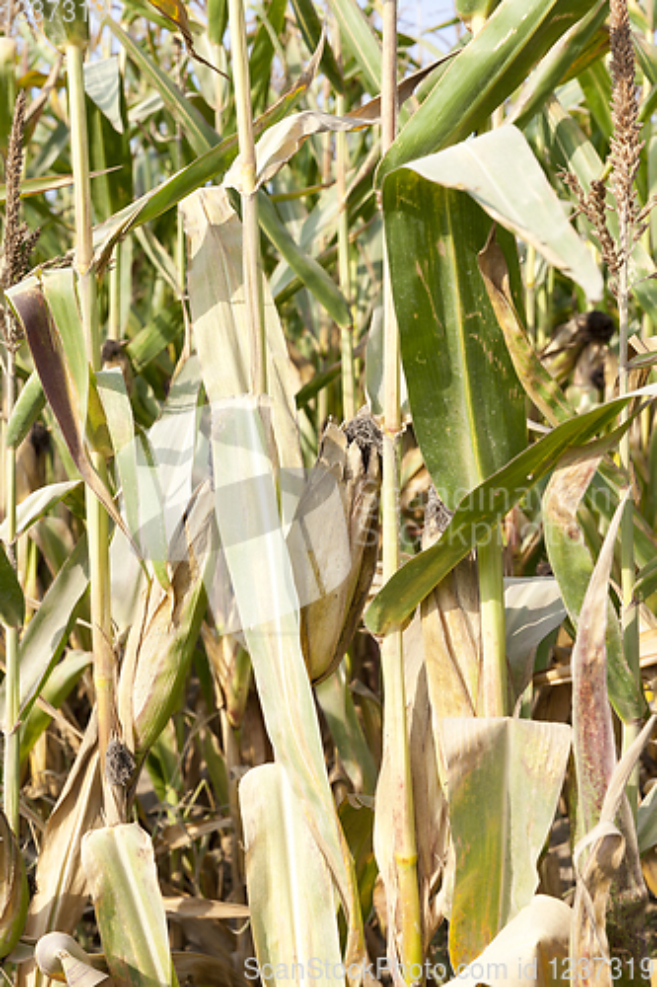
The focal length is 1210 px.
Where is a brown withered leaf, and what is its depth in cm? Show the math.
Location: (60, 385)
Edge pixels: (22, 283), (137, 553)
Size in the image = √((137 - 22)² + (553 - 283)²) = 293 px
Actual size ≈ 25.8 cm
Depth = focal length × actual size / size in the image = 1210 × 25.8 / 293 = 106.5 cm
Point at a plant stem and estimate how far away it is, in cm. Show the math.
Location: (97, 460)
Edge pixels: (73, 46), (109, 822)
Size in the image = √((109 - 73)² + (822 - 46)²) = 777 px
Actual size ≈ 71.3 cm
Depth = focal length × actual size / size in the image = 1210 × 71.3 / 777 = 111.0 cm
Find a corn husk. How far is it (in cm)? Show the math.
Location: (336, 541)
Edge pixels: (318, 682), (354, 419)
Size in the image = √((354 - 318)² + (682 - 419)²) = 265 px
Actual size ≈ 23.8 cm
Depth = focal length × actual size / size in the image = 1210 × 23.8 / 265 = 108.7 cm
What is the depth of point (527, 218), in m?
0.805
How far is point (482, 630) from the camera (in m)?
1.021
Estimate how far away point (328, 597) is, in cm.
108.4
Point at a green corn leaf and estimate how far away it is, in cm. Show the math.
Location: (450, 336)
Edge pixels: (411, 170), (478, 482)
Size in the image = √((478 - 411)² + (482 - 170)²) = 319 px
Actual size ≈ 25.8 cm
Depth = focal length × actual size / size in the image = 1210 × 25.8 / 319 = 97.9 cm
